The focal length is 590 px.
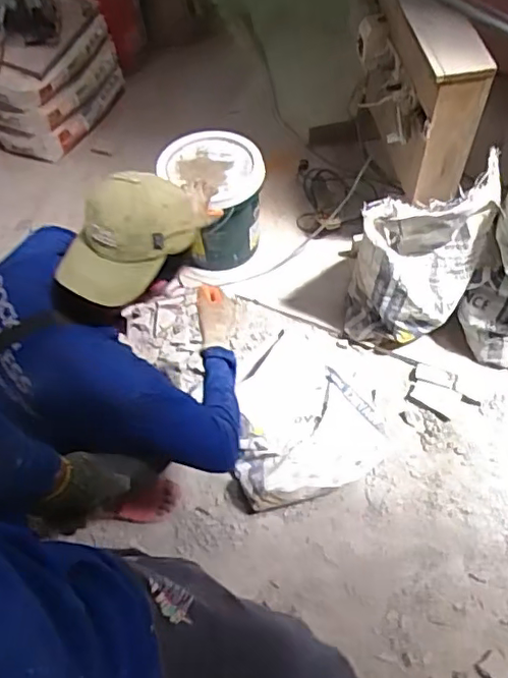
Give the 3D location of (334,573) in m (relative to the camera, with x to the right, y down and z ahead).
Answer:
(0.199, 0.576, 1.446)

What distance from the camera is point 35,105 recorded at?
7.478 feet

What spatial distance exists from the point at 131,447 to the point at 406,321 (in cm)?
86.0

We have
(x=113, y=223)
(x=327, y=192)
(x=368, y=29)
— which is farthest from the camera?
(x=327, y=192)

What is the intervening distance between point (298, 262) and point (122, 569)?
4.986ft

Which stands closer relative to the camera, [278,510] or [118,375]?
[118,375]

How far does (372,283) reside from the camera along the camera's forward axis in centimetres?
163.8

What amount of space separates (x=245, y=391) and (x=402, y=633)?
699 mm

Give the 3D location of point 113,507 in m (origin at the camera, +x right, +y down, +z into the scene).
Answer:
(-0.361, 0.434, 1.545)

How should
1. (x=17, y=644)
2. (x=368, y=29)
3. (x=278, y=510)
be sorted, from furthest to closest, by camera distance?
(x=368, y=29) > (x=278, y=510) > (x=17, y=644)

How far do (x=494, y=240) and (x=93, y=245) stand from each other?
104.8cm

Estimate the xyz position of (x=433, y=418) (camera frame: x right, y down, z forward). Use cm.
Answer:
(50.8, 22.5, 164.6)

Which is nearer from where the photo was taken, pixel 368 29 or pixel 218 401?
pixel 218 401

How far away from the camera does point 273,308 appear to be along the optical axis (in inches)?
75.26

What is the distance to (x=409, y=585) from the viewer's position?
140.9 centimetres

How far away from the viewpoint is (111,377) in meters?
1.08

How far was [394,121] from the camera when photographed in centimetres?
175.2

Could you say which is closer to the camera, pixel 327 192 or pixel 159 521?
pixel 159 521

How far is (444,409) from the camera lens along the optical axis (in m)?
1.65

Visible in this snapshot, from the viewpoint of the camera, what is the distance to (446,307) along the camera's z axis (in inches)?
62.71

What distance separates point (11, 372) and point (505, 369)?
1330 millimetres

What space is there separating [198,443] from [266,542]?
480mm

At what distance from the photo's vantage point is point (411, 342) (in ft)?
5.75
